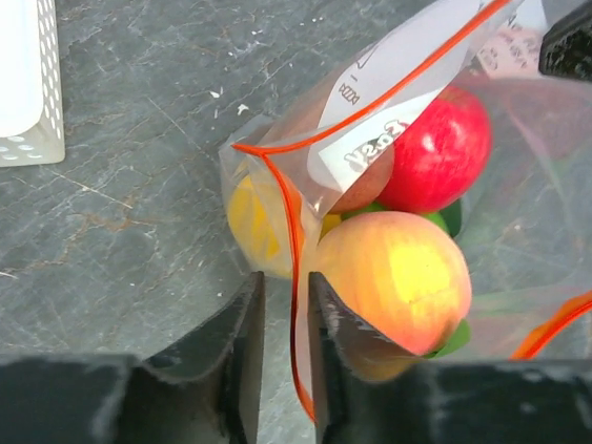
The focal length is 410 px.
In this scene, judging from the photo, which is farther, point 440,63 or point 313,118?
point 313,118

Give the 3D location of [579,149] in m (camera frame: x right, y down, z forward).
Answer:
(0.297, -0.076, 0.429)

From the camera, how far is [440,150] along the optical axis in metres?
0.215

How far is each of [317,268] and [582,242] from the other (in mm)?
344

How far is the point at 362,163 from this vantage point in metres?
0.145

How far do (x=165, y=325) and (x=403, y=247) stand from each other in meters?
0.192

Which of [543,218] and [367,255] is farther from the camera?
[543,218]

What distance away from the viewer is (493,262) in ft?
1.220

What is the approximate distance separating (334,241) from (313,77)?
0.225 m

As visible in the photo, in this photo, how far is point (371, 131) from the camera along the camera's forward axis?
14.1 centimetres

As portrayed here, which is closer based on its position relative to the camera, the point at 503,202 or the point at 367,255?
the point at 367,255

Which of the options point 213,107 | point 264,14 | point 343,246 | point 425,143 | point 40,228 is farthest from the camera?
point 264,14

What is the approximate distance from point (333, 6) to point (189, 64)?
0.503 feet

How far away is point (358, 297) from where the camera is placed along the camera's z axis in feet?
0.568

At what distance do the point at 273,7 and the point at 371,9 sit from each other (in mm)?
99

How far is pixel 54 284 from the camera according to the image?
279mm

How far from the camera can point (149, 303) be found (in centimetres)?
29.2

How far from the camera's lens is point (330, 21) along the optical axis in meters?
0.387

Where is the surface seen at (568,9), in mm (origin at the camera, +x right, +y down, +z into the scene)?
(314, -245, 475)

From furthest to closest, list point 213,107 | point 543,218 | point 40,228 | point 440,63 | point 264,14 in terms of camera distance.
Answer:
point 543,218
point 264,14
point 213,107
point 40,228
point 440,63

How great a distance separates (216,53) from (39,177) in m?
0.172

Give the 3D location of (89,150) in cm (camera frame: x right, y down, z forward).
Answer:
(-15.5, -5.4, 30.5)

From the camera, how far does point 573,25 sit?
122mm
